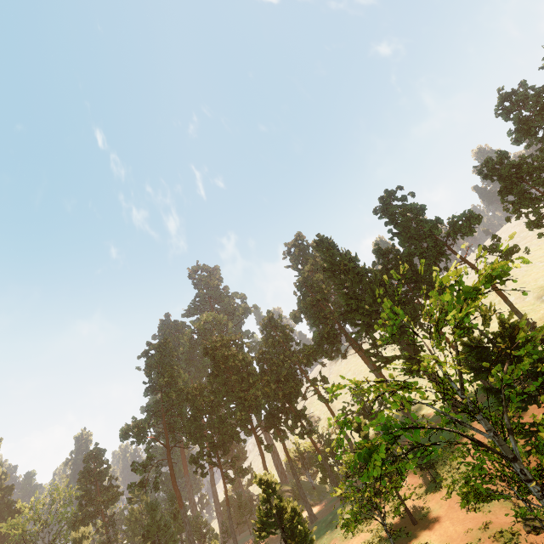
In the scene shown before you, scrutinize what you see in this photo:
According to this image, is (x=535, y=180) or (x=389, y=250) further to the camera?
(x=389, y=250)

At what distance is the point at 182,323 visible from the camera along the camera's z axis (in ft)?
246

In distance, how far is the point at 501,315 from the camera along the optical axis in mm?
11125

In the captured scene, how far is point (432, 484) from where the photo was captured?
2639 centimetres

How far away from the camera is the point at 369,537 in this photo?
25.3 m

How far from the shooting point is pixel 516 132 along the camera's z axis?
1476 inches

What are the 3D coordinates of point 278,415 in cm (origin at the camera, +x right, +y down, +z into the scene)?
(99, 2235, 4244)

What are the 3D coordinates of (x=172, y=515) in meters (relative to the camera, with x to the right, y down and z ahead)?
(-17.96, 43.79, 48.91)

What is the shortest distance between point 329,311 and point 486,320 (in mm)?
27126

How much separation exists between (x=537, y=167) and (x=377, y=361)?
3142 cm

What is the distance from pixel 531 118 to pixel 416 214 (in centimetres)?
1888

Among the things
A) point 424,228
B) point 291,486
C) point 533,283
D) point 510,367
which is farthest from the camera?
point 533,283

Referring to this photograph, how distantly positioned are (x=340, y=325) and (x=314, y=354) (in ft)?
22.1

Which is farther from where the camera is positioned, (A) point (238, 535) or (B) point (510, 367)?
(A) point (238, 535)

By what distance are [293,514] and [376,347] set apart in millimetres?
25903

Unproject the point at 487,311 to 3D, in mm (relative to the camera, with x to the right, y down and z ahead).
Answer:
(15831, 2904, 19984)

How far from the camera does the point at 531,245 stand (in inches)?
3004

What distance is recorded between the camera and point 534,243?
7638 cm

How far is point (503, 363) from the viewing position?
20625 millimetres

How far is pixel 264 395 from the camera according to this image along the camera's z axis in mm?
41844

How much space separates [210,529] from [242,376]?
81.7 ft

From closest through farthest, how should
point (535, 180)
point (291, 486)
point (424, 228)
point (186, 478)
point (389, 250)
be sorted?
point (535, 180), point (424, 228), point (389, 250), point (291, 486), point (186, 478)

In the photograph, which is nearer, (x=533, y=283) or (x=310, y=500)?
(x=310, y=500)
